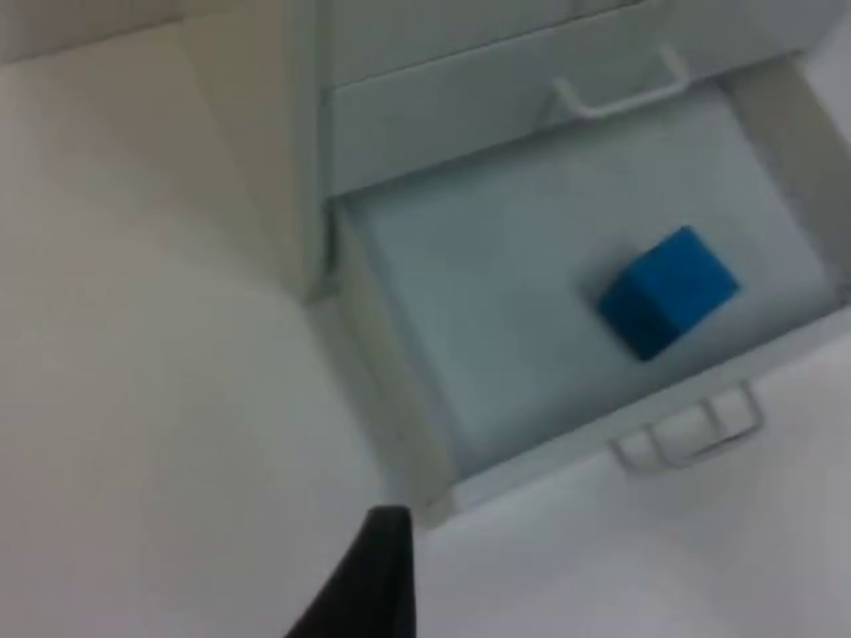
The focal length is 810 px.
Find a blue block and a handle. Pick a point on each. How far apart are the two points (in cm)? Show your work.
Blue block: at (678, 282), depth: about 46.6 cm
Handle: at (572, 100), depth: about 42.5 cm
Offset in the image plane: about 11.4 cm
Depth offset = 46.6 - 42.5 = 4.1 cm
Distance = sqrt(offset in the image plane^2 + depth offset^2) = sqrt(11.4^2 + 4.1^2) = 12.1 cm
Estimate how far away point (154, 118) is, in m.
0.563
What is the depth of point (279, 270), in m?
0.514
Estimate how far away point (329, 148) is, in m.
0.383
